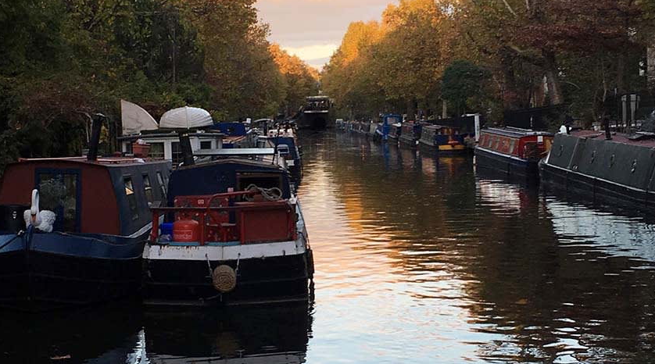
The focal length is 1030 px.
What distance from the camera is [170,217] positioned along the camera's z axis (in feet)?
60.8

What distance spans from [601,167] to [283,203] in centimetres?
2046

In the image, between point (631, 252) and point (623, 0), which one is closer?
point (631, 252)

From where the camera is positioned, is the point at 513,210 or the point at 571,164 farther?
the point at 571,164

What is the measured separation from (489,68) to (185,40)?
2641cm

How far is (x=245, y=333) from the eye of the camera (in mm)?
15217

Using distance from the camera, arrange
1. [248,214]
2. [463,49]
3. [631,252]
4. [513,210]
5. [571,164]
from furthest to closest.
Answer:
[463,49] → [571,164] → [513,210] → [631,252] → [248,214]

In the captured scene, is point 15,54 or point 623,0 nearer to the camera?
point 15,54

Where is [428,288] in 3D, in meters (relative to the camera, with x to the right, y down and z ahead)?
(1.82, 1.92, 18.56)

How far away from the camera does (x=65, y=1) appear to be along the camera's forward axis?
33.3 metres

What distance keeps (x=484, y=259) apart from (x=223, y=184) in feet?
19.7

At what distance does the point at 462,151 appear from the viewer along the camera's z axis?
6764 centimetres

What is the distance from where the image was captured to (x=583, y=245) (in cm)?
2362

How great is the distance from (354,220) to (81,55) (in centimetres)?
985

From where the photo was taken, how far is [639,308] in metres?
16.4

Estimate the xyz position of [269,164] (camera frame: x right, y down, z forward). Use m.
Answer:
(-1.18, -0.36, 20.85)

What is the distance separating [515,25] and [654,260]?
37283 mm

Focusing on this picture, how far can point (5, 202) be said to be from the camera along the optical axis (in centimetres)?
1741

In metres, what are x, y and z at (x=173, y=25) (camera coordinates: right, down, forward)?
(-6.87, -6.97, 45.82)

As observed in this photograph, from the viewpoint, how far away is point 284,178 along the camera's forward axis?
2018 centimetres

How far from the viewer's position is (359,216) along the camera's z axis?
30639mm

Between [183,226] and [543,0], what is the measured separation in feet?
147

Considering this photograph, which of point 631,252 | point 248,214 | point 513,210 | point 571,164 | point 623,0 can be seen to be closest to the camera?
point 248,214
